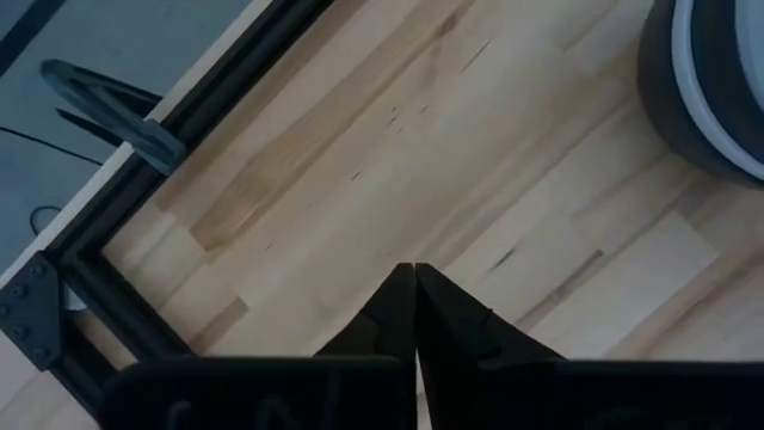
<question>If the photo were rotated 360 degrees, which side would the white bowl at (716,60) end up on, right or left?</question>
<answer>Right</answer>
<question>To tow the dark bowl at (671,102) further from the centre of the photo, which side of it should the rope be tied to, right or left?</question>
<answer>Right</answer>
